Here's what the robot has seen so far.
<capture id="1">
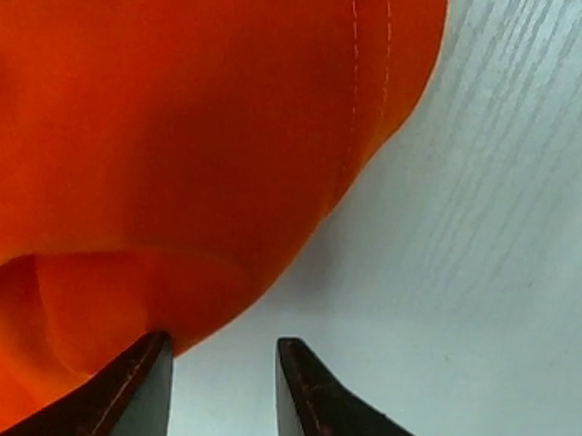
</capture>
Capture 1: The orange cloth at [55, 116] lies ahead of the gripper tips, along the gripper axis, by 2.6 cm.
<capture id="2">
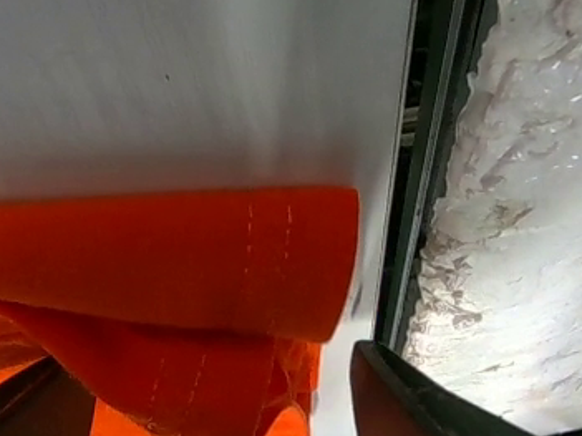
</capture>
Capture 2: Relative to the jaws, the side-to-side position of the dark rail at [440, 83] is 3.3 cm to the right.
